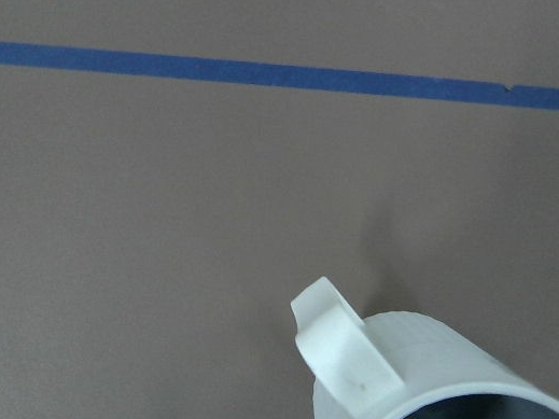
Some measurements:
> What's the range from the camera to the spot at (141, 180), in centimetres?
24.1 cm
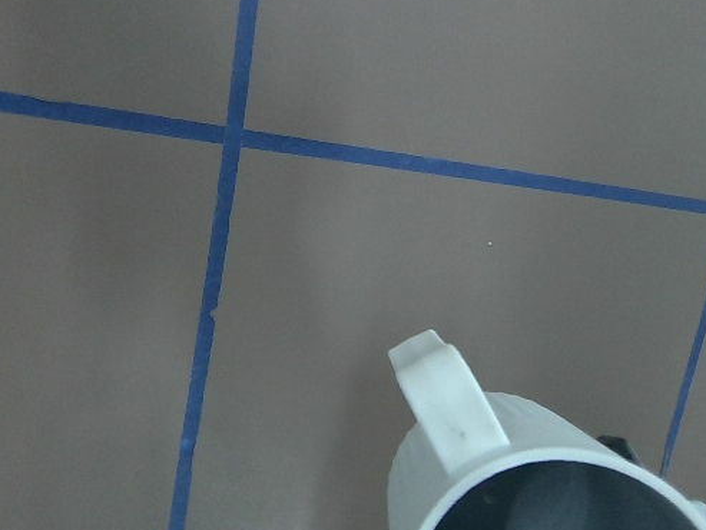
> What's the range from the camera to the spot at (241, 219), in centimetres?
37.8 cm
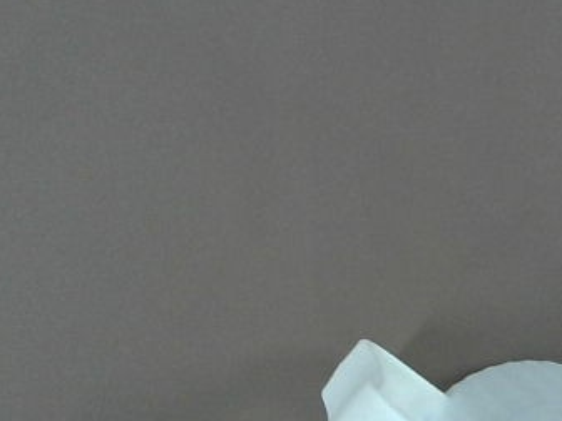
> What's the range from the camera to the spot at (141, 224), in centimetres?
22.6 cm
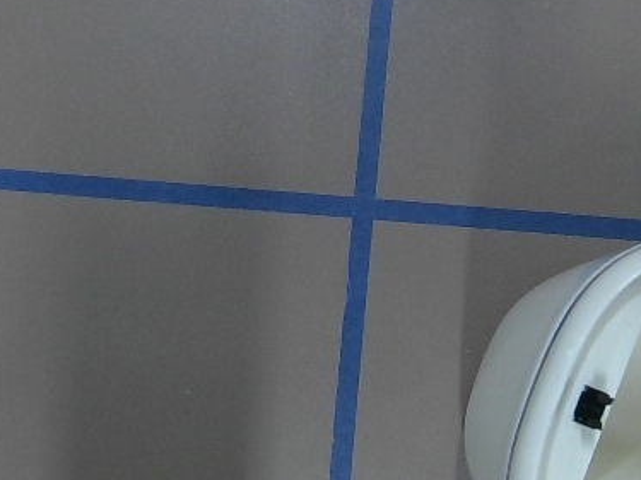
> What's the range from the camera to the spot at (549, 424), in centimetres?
23.3 cm
